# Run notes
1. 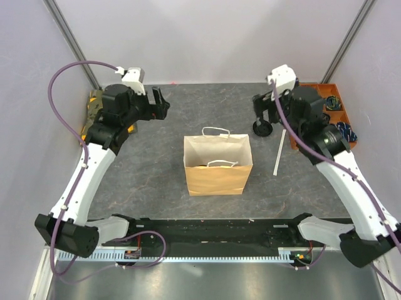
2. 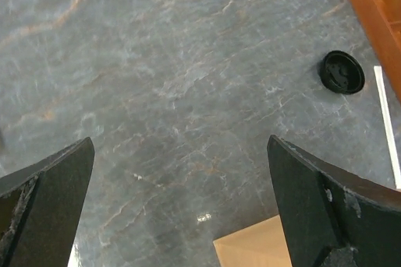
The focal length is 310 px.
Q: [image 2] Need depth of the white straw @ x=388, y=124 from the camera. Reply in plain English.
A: The white straw @ x=388, y=124 has a depth from the camera of 575 millimeters.
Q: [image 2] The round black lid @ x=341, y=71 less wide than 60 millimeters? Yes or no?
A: No
